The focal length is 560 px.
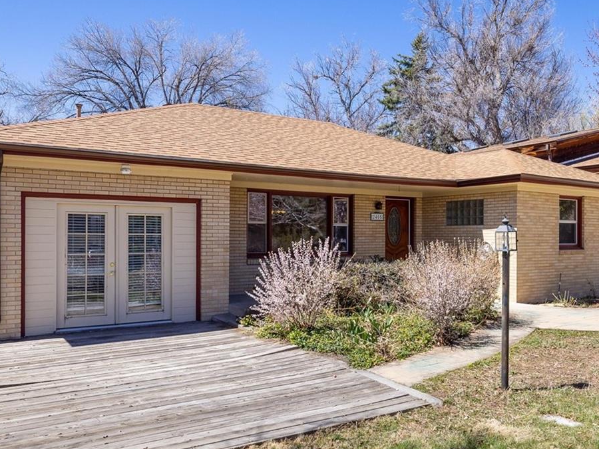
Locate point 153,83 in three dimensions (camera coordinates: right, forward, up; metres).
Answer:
(-8.06, 33.49, 7.86)

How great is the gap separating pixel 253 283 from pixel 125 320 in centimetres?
348

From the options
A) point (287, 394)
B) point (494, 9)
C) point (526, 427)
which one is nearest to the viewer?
point (526, 427)

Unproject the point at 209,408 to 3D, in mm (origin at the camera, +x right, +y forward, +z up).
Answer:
(-829, 5252, -1737)

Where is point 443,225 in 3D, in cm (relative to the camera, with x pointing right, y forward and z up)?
(377, 1418, -2)

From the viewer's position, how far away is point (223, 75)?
3309cm

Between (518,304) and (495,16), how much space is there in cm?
2278

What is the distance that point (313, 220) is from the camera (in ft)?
45.1

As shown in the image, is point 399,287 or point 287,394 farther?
point 399,287

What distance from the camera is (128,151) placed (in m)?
9.41

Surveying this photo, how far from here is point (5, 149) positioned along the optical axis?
28.3 feet

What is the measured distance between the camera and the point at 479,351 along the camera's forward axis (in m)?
7.44

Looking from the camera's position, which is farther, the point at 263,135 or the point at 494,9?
the point at 494,9

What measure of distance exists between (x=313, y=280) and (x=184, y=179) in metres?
3.28

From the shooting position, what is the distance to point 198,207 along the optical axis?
34.6ft

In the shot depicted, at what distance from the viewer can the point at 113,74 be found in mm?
33127

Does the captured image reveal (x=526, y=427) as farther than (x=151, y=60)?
No

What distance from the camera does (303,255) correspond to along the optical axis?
10677 mm

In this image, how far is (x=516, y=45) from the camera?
29526 mm

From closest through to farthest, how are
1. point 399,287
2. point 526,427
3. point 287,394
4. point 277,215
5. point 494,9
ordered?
point 526,427 → point 287,394 → point 399,287 → point 277,215 → point 494,9

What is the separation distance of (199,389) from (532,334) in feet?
18.1

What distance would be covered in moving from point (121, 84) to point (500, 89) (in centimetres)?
2084

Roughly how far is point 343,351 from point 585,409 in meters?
3.36
